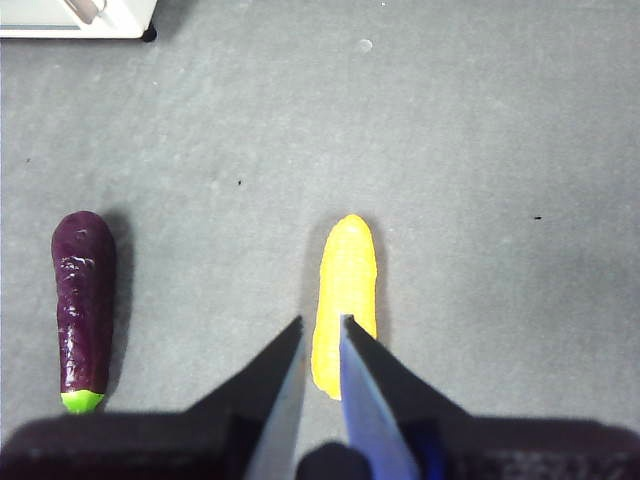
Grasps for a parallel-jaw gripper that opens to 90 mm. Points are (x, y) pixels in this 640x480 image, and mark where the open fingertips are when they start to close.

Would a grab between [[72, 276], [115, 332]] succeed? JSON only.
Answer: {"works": false, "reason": "finger_hits_object"}

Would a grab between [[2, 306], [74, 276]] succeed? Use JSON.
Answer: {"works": false, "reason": "finger_hits_object"}

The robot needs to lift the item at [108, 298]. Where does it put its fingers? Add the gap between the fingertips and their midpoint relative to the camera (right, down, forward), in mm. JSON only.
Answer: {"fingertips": [[56, 347], [135, 285]], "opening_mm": 74, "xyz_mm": [-181, 61, 354]}

